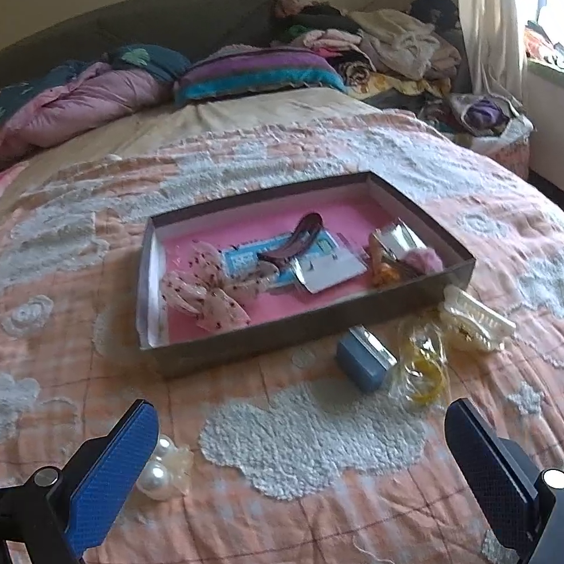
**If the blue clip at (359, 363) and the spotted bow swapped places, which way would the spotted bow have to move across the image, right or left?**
Right

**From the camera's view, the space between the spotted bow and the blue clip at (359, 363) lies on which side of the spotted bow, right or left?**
Right

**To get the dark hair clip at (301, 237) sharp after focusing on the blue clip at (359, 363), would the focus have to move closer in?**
No

